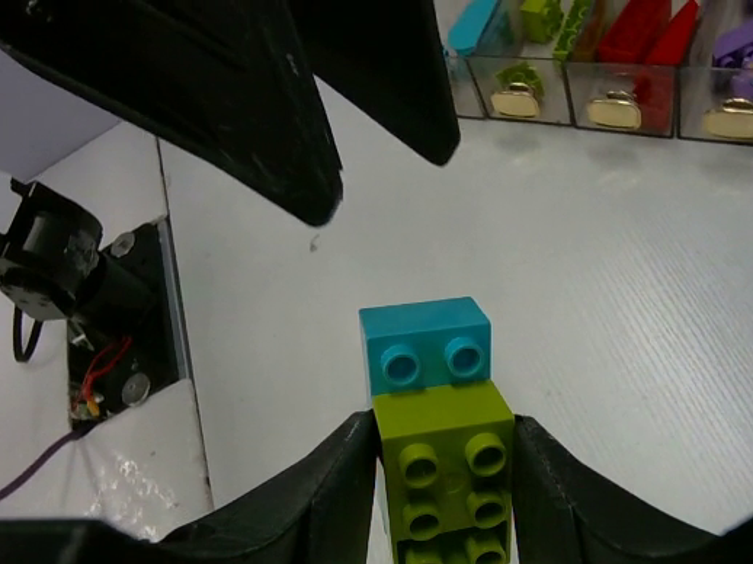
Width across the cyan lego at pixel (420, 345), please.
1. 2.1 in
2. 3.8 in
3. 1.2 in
3.
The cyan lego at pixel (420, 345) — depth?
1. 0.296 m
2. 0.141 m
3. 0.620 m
2.
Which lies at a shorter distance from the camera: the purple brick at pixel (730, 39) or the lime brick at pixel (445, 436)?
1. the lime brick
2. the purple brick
1.
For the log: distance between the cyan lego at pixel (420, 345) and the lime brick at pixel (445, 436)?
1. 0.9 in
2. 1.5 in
1.
